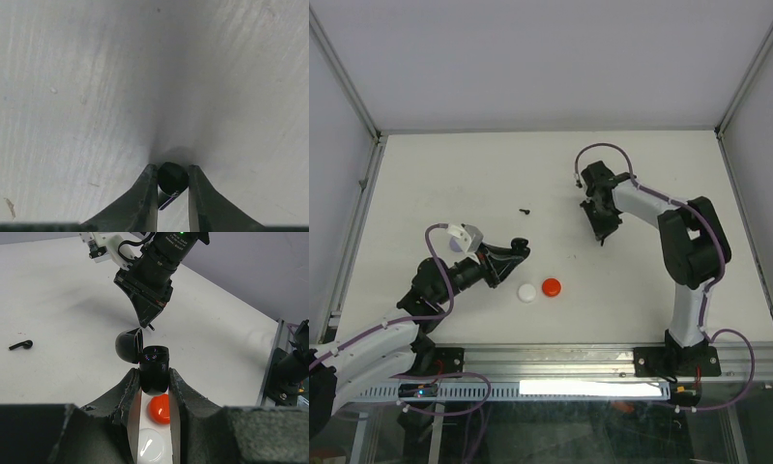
Taking depth into account, the surface at [287, 153] and the surface at [121, 25] are 9.7 cm apart.
Of the black earbud located at [173, 175] and the surface at [121, 25], the one in front from the camera's view is the surface at [121, 25].
Measured in 3D, the distance from the surface at [223, 153] to the black earbud located at [173, 175] is 2.6 cm.
The depth of the surface at [232, 180] is 15.3 cm.
